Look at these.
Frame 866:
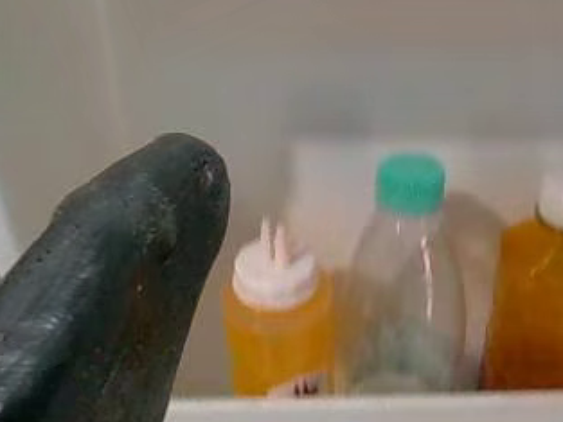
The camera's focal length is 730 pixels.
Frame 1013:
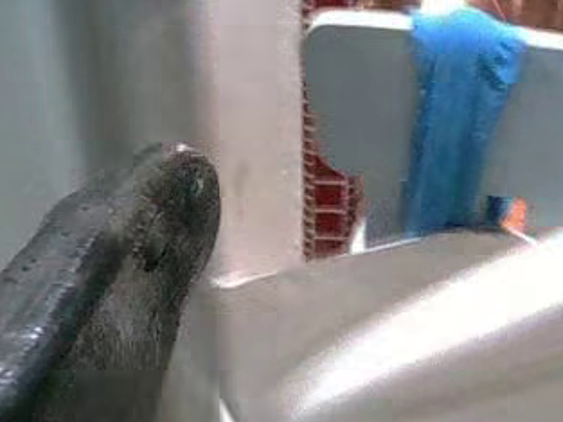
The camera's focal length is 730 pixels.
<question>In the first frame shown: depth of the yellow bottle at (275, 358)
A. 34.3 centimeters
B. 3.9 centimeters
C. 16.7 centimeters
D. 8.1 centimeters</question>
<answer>A.</answer>
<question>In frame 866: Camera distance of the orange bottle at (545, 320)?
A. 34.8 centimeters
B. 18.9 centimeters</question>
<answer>A.</answer>
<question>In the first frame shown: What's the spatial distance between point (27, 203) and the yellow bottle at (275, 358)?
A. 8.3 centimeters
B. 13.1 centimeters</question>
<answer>B.</answer>
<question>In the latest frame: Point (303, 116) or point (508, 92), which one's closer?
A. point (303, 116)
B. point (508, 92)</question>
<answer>B.</answer>
